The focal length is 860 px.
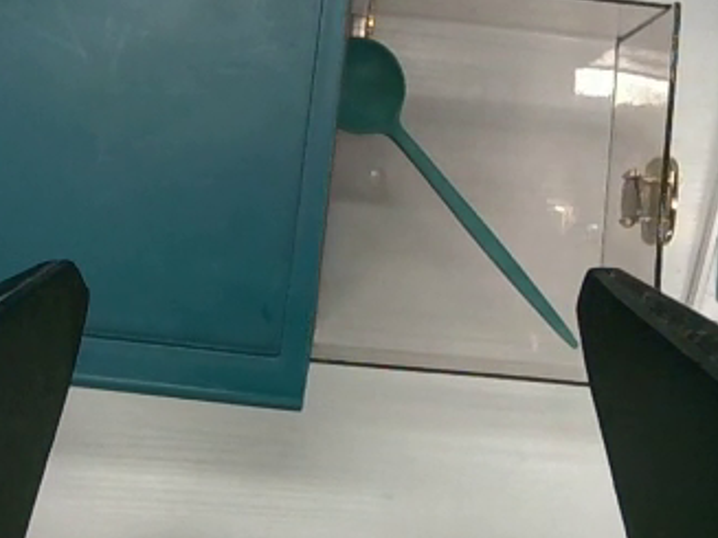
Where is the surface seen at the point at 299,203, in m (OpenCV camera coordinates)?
(-0.017, -0.019, 0.250)

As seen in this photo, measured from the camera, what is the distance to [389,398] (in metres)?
0.482

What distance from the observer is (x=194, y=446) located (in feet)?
1.573

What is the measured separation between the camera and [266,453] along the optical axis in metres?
0.481

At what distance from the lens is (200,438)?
1.573ft

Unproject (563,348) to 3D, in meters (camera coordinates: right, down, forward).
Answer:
(0.114, 0.043, 0.485)

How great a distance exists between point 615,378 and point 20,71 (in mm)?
196

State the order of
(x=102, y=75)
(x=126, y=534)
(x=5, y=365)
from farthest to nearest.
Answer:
(x=126, y=534) > (x=102, y=75) > (x=5, y=365)

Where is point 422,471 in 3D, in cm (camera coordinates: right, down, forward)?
(3.5, 11.0, 48.4)

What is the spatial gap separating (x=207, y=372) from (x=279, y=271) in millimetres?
35

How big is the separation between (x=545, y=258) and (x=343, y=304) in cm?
11.6

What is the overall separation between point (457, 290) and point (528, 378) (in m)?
0.062

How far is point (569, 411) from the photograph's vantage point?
1.593ft

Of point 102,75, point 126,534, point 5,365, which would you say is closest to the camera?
point 5,365

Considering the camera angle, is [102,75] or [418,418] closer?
[102,75]

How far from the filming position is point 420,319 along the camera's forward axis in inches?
18.99

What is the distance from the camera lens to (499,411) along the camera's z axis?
484 millimetres

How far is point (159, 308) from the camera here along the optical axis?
252mm

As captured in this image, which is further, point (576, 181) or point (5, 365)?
point (576, 181)

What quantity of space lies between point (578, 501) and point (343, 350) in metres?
0.154

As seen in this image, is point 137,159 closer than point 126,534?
Yes

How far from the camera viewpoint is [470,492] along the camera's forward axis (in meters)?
0.484

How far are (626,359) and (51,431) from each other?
90mm
